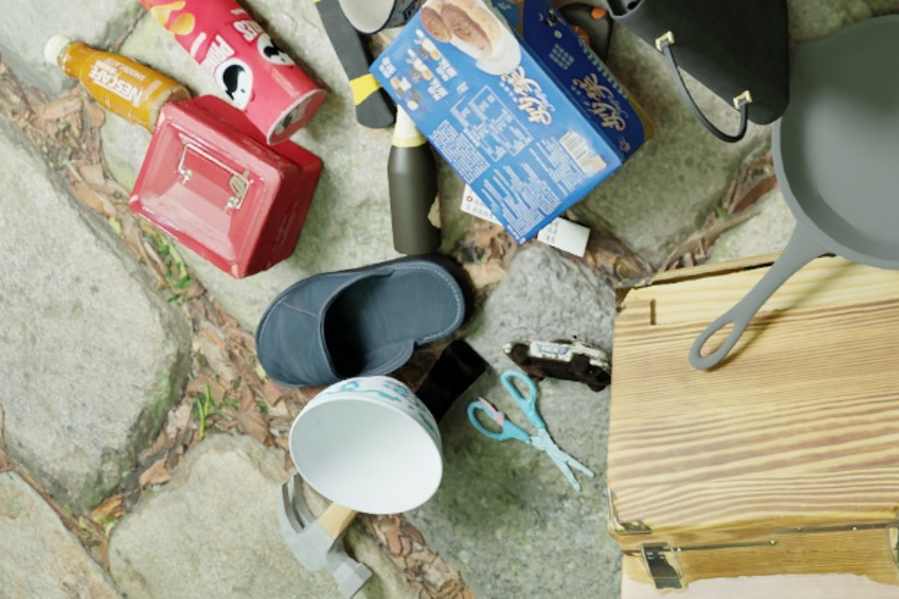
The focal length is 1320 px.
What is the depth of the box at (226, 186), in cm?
129.6
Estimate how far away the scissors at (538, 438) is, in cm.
124.5
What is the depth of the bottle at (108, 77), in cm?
134.2
